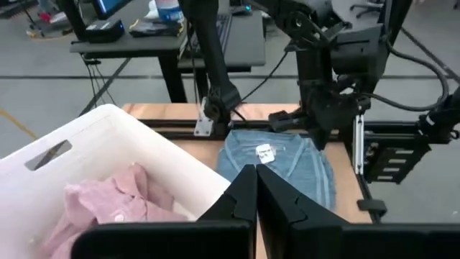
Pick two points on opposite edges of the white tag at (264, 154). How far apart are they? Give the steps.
Real span ≈ 5.3 cm
Edges: (261, 144), (268, 162)
Span in pixels = √((268 − 261)² + (162 − 144)²) = 19 px
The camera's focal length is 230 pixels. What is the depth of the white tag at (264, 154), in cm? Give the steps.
Distance from the camera = focal length × real span / span in pixels = 230 × 5.3 / 19 = 64.2 cm
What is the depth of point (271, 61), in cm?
298.5
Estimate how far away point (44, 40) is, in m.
3.977
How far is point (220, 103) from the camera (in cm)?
61.5
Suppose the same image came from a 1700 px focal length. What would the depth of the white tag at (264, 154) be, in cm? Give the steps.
Distance from the camera = focal length × real span / span in pixels = 1700 × 5.3 / 19 = 474.2 cm
